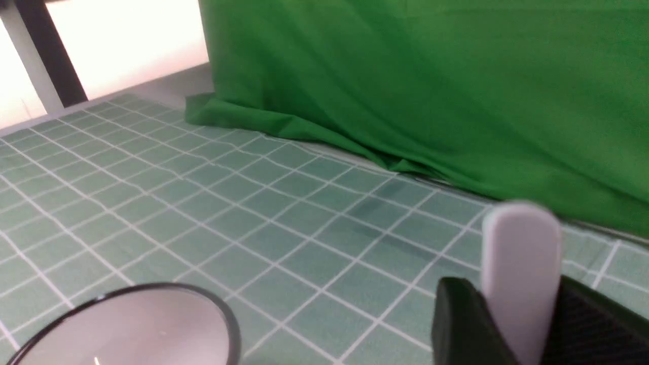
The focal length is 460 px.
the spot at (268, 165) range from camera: 476 millimetres
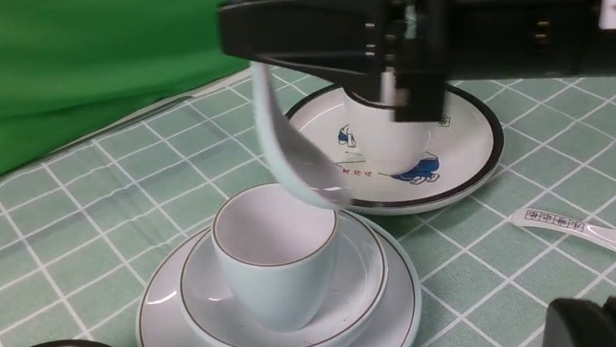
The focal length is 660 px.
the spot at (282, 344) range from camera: 415 millimetres
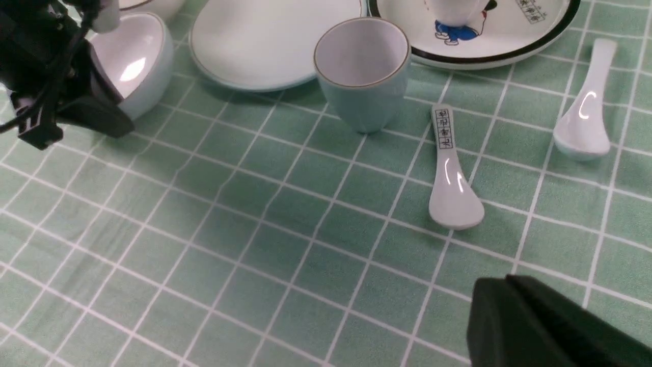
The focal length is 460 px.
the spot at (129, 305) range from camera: 365 millimetres
